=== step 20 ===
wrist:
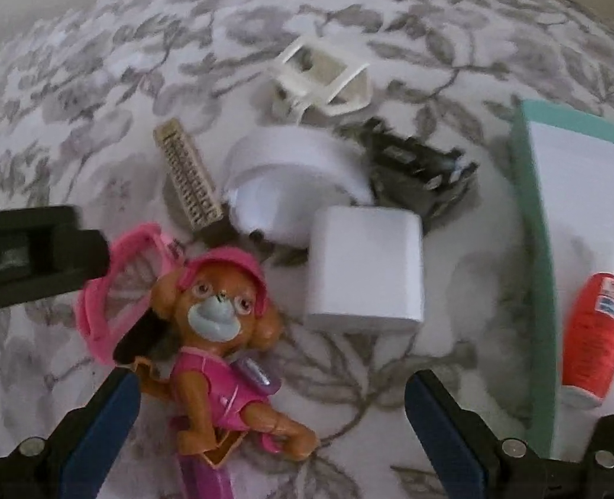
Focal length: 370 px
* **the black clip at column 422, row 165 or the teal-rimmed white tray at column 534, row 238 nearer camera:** The black clip
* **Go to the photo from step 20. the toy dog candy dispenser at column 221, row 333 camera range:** 11.5 centimeters
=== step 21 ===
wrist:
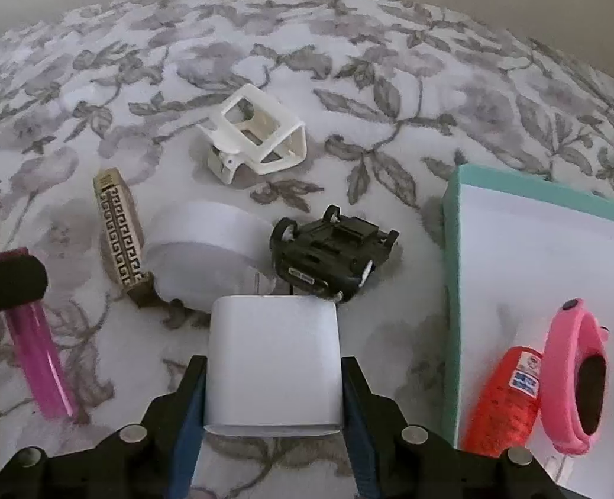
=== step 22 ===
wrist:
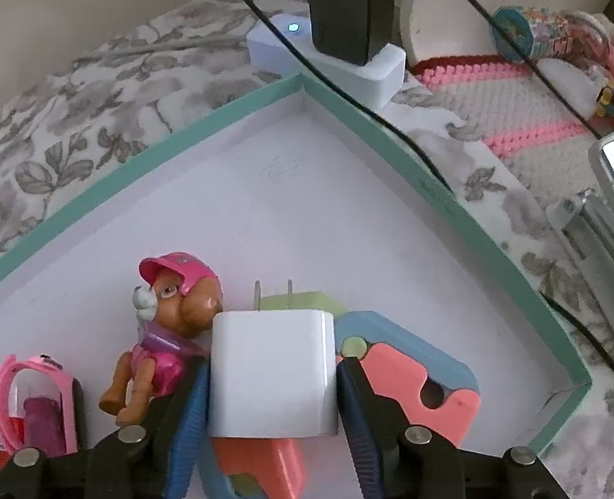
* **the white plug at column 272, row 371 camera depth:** 10.3 centimeters
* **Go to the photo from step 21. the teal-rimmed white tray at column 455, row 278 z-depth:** 14.1 centimeters
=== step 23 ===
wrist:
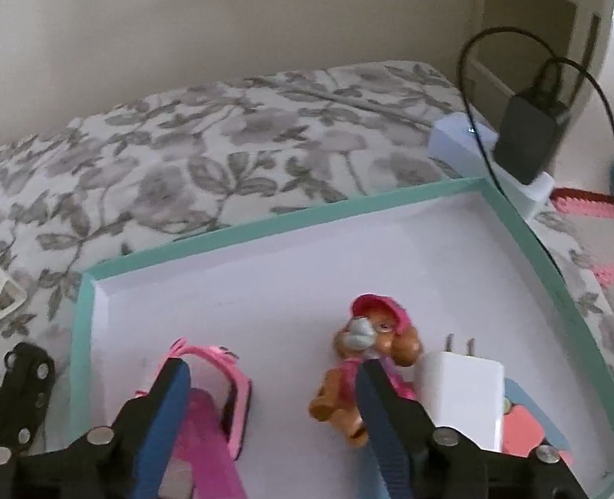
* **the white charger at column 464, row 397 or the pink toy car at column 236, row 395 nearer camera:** The white charger
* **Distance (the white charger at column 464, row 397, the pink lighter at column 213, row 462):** 10.7 centimeters
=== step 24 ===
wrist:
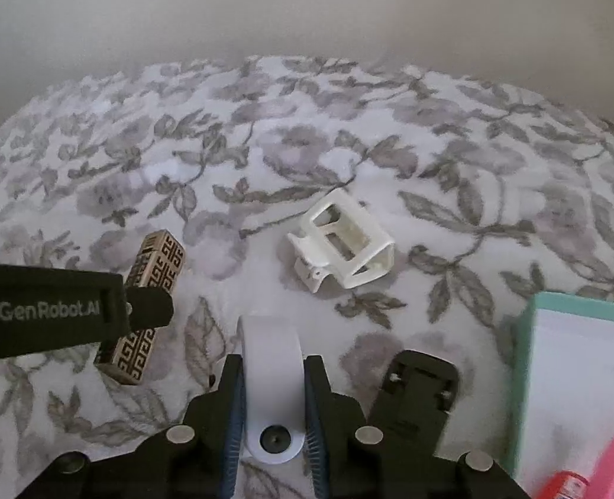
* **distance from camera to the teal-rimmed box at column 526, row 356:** 14.0 centimeters
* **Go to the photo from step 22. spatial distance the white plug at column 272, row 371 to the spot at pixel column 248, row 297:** 7.1 centimeters
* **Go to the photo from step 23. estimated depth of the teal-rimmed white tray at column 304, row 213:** 22.7 centimeters
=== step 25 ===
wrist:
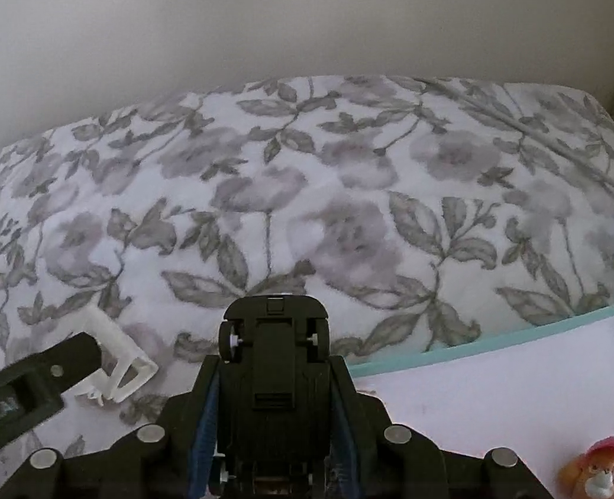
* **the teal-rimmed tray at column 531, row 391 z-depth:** 16.2 centimeters
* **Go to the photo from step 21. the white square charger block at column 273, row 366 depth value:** 10.0 centimeters
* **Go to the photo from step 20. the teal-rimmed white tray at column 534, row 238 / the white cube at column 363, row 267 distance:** 7.7 centimeters
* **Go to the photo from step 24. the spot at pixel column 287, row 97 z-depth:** 35.0 centimeters
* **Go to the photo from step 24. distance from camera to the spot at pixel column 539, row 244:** 20.3 centimeters
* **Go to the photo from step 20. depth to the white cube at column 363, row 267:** 12.2 centimeters
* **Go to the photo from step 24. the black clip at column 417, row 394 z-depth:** 13.8 centimeters
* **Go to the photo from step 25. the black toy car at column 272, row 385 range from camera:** 9.7 centimeters
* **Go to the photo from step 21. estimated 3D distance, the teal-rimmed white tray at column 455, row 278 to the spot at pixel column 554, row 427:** 7.6 centimeters
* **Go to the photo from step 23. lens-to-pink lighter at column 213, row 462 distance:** 12.9 centimeters
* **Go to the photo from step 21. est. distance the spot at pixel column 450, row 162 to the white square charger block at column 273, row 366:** 16.6 centimeters
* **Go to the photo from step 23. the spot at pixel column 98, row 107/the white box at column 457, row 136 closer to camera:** The white box at column 457, row 136
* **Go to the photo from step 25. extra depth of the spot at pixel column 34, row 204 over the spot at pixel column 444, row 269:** 7.7 centimeters
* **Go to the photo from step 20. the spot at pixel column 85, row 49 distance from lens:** 30.4 centimeters
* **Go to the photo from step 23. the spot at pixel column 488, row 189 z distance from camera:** 24.2 centimeters
